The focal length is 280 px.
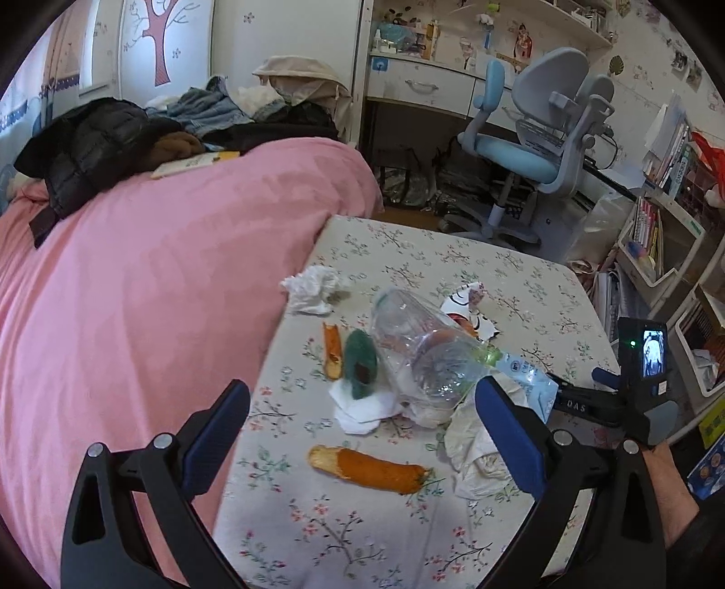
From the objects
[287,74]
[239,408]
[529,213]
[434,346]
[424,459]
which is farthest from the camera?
[529,213]

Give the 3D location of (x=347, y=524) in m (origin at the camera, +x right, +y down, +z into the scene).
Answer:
(-0.012, 0.169, 0.165)

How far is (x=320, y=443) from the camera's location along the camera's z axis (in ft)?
0.695

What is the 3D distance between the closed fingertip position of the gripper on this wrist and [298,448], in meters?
0.125

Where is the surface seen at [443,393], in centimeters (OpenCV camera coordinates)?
(5.5, 5.9, 17.5)

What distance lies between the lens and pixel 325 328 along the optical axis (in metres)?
0.286

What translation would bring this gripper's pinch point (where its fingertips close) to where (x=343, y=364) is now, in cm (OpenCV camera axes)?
(-1.7, 2.2, 12.9)

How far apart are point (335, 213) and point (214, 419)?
1.463ft

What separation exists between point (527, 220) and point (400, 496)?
1367mm

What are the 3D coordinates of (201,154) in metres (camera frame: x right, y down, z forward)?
(-0.443, -0.412, 0.593)

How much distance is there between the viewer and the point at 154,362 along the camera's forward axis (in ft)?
0.633

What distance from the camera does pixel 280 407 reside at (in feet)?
0.750

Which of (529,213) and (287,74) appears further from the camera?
(529,213)

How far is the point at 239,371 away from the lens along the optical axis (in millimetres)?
238

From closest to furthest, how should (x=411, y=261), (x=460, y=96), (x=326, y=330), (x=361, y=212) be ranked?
(x=326, y=330)
(x=411, y=261)
(x=361, y=212)
(x=460, y=96)

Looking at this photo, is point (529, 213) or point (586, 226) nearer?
point (586, 226)

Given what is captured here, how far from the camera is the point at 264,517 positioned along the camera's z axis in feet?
0.517

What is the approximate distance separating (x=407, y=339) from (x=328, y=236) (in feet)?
0.905

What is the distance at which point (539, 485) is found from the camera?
0.054m

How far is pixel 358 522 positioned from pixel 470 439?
0.126 metres

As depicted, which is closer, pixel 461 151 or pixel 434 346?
pixel 434 346

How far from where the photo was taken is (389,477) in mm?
184

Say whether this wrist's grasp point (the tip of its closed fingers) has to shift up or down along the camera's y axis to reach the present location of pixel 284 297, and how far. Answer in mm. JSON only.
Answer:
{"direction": "up", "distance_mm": 43}

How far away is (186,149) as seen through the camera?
55.6 cm

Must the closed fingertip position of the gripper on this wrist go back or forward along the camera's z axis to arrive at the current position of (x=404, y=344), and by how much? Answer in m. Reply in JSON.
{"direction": "forward", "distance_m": 0.048}

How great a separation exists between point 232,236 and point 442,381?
0.962 ft

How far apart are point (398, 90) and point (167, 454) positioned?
1.185 meters
